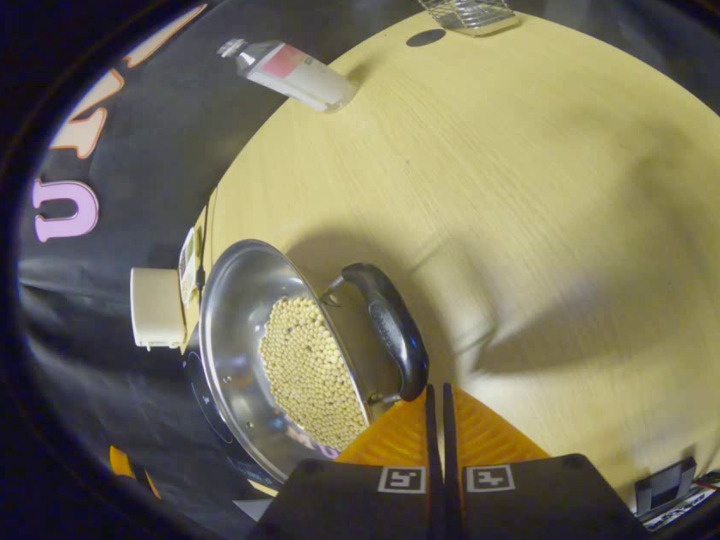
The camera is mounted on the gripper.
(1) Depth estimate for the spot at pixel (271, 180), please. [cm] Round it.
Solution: 37 centimeters
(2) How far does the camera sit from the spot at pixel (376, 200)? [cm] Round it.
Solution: 24 centimeters
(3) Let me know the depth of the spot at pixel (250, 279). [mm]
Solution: 285 millimeters
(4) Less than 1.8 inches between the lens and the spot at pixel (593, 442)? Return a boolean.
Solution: false
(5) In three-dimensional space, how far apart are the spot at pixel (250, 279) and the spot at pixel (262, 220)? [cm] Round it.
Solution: 12 centimeters
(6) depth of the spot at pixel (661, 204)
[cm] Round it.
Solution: 9 centimeters
